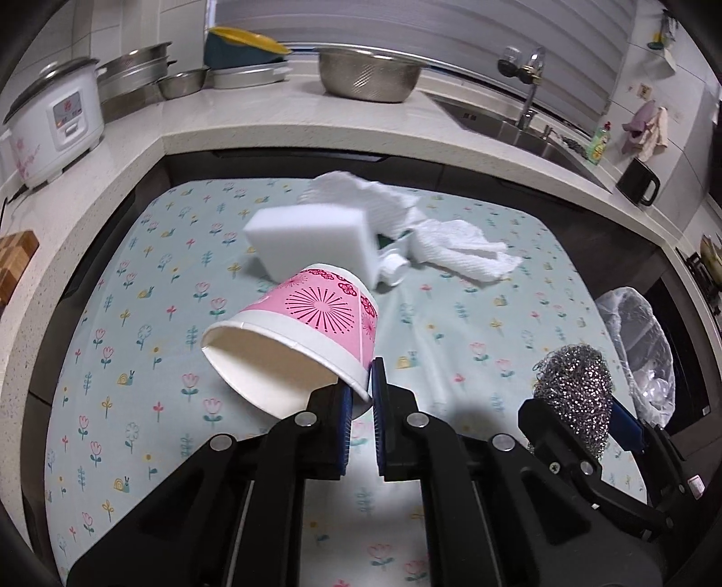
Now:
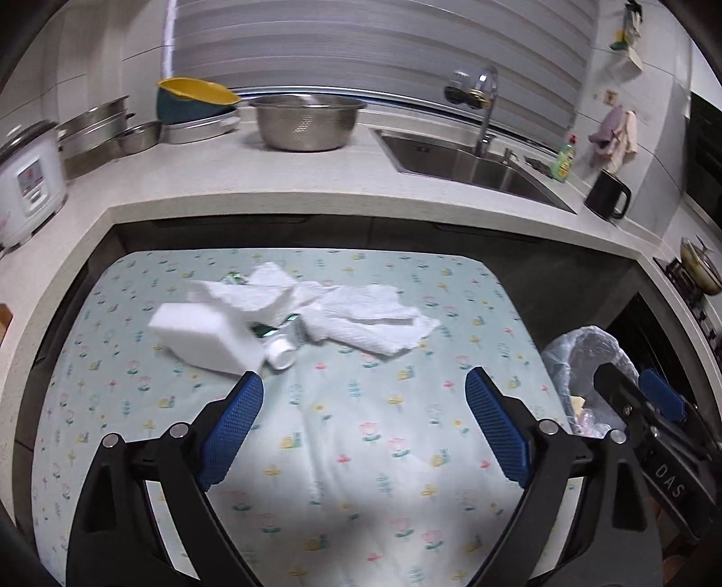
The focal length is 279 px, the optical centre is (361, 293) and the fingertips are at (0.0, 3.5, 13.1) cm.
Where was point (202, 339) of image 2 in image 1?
[333, 235]
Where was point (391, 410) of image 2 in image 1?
[493, 333]
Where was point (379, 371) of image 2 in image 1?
[478, 297]
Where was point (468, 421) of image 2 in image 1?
[553, 349]
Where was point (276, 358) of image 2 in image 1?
[393, 272]
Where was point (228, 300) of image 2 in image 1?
[367, 196]
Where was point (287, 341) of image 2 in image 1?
[400, 257]
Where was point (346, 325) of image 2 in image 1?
[448, 250]
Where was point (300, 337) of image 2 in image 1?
[406, 258]
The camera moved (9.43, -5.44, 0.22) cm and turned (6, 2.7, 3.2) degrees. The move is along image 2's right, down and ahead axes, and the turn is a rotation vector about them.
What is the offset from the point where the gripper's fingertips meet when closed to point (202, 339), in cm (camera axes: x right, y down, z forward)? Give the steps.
Match in image 1: (333, 235)
Lens distortion: too large to triangulate
Depth ≈ 19.1 cm
Right of the camera ≈ -12.5 cm
Down from the camera ≈ 3.6 cm
From the fingertips = (right, down, depth) − fingertips = (-12.5, 3.6, 19.1) − (0.0, 3.5, 13.1) = (-12.5, 0.1, 6.0) cm
Would closing now pinch that exact spot? no
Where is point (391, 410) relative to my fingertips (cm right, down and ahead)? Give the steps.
Match in image 1: (493, 333)
Lens distortion: too large to triangulate
Depth ≈ 25.2 cm
Right of the camera ≈ 2.8 cm
Down from the camera ≈ 11.4 cm
From the fingertips = (right, down, depth) − fingertips = (2.8, 11.4, 25.2) − (0.0, 3.5, 13.1) = (2.8, 7.9, 12.1) cm
Would closing now pinch that exact spot? no
